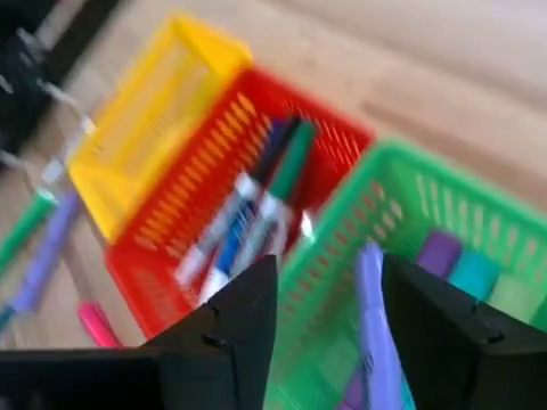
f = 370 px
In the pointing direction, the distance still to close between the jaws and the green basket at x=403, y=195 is 3.0 in.
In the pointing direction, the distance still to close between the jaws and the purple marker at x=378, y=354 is 1.1 in.
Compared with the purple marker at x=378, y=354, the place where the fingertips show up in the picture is higher.
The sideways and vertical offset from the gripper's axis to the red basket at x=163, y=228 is 4.0 in to the left and 1.8 in down.
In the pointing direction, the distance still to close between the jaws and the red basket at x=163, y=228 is 5.1 in.
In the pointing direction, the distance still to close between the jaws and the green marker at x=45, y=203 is 10.6 in.
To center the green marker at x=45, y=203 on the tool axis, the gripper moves 11.1 in to the left and 3.2 in down.
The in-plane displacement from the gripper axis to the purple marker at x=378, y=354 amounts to 0.9 in to the right and 2.3 in down.
